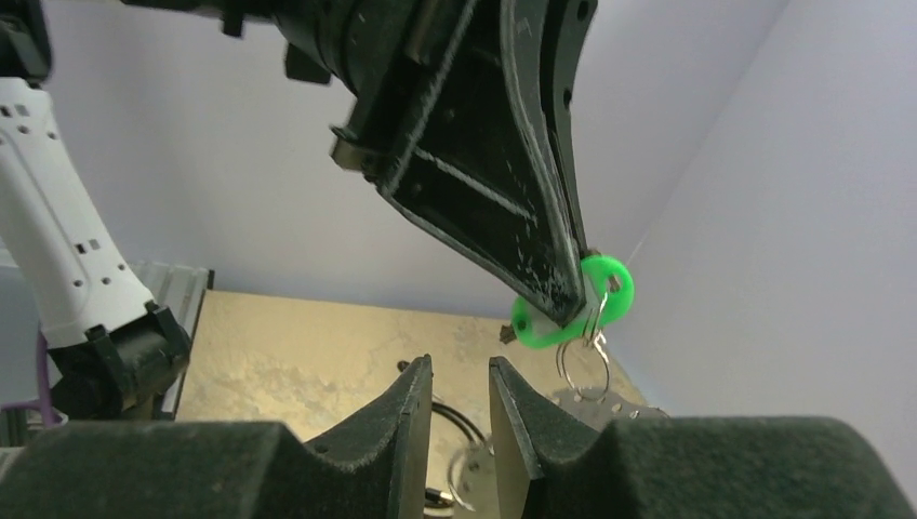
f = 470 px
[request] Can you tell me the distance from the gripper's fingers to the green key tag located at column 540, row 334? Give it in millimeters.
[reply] 33 mm
